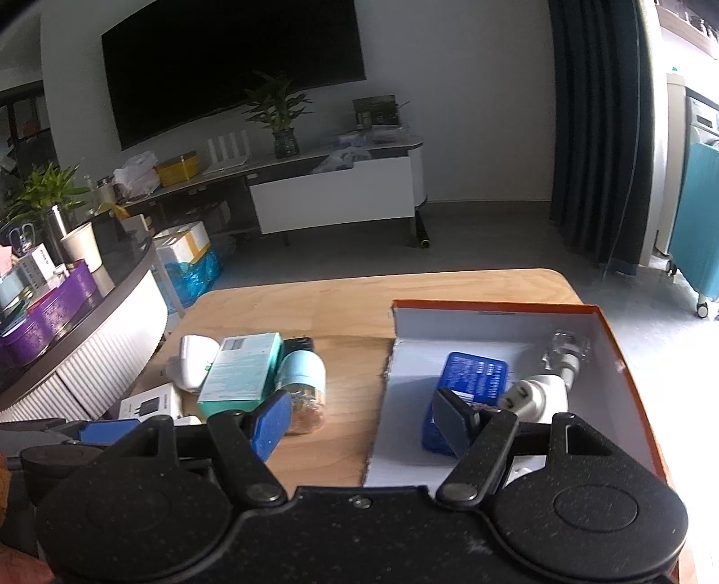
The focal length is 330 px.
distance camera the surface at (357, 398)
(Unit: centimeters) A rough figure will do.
32 centimeters.
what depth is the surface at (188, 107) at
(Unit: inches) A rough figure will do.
49 inches.
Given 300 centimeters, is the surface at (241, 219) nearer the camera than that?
Yep.
